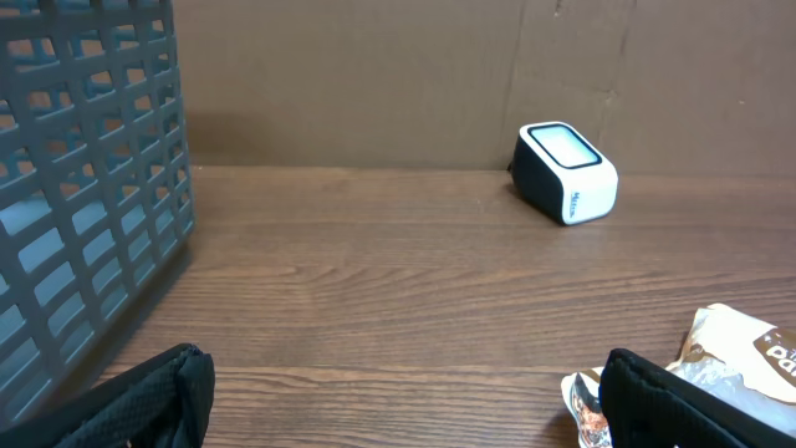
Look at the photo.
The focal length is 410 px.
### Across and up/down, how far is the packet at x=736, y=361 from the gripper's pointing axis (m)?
Move the gripper 0.222 m to the right and 0.124 m down.

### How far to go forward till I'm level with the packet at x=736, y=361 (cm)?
12.6 cm more.

